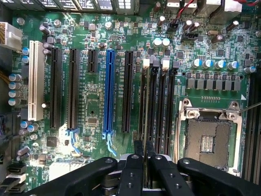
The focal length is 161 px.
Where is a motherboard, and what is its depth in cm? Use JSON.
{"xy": [94, 110], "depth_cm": 18.5}
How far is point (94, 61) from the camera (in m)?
0.175
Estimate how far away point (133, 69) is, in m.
0.181
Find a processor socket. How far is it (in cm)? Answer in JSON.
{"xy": [208, 140], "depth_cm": 18.4}
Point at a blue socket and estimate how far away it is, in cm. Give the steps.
Position in the image: (110, 89)
Edges: (107, 132), (111, 49)
Apparent span = sqrt((111 - 107)**2 + (132 - 49)**2) = 83 px
True span ~ 9.0 cm
Distance from the camera = focal length * true span / apparent span = 161 * 9.0 / 83 = 17.5 cm
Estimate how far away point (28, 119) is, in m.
0.178
